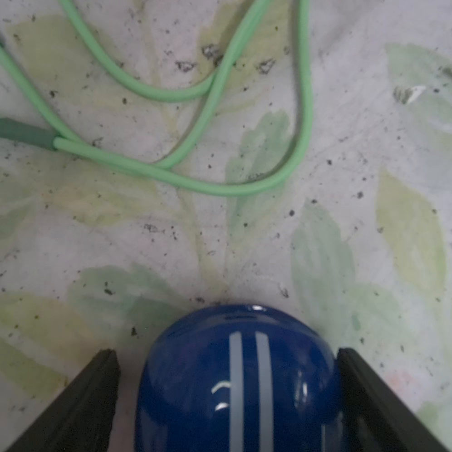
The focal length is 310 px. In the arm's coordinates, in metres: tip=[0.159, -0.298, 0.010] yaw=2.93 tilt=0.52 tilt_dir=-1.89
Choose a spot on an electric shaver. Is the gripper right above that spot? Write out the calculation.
Electric shaver: pixel (237, 394)
Going straight down, the gripper lands at: (231, 369)
Error right in the image ≈ 0.000 m
Error up in the image ≈ 0.004 m
Image right, in the arm's axes = (cos(yaw), sin(yaw)) = (cos(2.93), sin(2.93)) = (-0.978, 0.210)
Image up, in the arm's axes = (-sin(yaw), cos(yaw)) = (-0.210, -0.978)
Move = error right × image right + error up × image up = 0.000 × (-0.978, 0.210) + 0.004 × (-0.210, -0.978) = (-0.001, -0.004) m
Target = tip + move = (0.159, -0.298) + (-0.001, -0.004) = (0.158, -0.302) m
Length of the move = √((-0.001)² + (-0.004)²) = 0.004 m
Lined up (within 0.02 m)? 0.004 < 0.02, so yes
